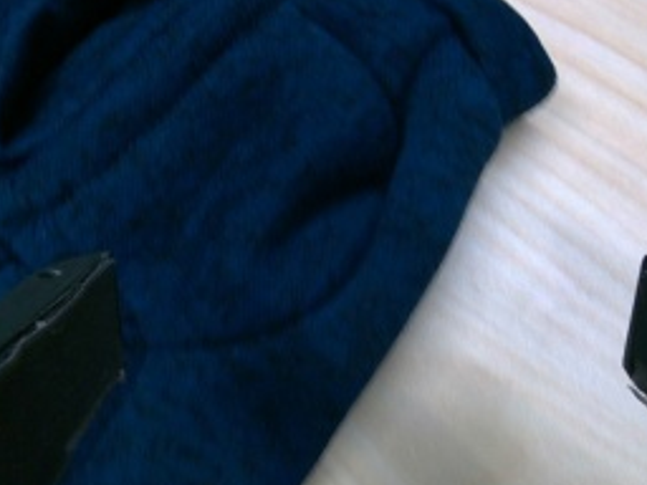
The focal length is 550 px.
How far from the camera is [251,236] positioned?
0.146m

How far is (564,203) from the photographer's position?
154 millimetres

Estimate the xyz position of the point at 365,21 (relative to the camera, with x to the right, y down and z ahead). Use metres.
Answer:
(0.012, -0.064, 0.159)

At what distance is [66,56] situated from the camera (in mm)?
168

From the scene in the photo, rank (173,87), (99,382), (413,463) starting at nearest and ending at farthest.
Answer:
1. (99,382)
2. (413,463)
3. (173,87)

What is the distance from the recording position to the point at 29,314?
0.226ft

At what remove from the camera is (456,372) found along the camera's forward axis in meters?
0.141

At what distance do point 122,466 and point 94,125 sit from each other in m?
0.091

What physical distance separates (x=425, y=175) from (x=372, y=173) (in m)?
0.015

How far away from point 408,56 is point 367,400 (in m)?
0.095

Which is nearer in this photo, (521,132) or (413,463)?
(413,463)

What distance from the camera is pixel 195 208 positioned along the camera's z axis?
0.494 feet

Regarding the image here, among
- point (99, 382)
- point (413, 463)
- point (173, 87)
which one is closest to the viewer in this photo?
point (99, 382)

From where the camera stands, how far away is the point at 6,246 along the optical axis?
14.9 cm

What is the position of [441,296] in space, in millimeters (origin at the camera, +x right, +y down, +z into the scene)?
(32, 15, 148)

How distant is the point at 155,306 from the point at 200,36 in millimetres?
78

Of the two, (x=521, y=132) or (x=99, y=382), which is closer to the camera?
(x=99, y=382)

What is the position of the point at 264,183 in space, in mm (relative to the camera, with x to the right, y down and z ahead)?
(-16, -16, 150)

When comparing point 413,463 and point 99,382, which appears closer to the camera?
point 99,382

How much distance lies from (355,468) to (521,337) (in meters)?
0.054

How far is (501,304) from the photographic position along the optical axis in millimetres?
146

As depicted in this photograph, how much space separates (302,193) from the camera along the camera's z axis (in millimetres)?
149
